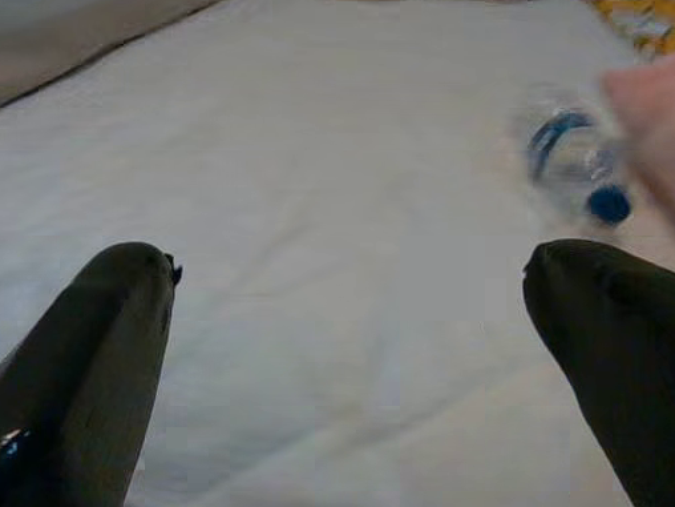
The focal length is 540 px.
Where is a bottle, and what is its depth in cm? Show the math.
Pixel: (573, 157)
Opposite edges: (537, 184), (607, 133)
Size in the image = √((607 - 537)² + (184 - 133)²) = 87 px
True size ≈ 7.0 cm
Depth = focal length · true size / size in the image = 540 · 7.0 / 87 = 43.4 cm
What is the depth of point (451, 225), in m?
0.423
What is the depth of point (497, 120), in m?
0.589
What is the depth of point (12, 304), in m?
0.362
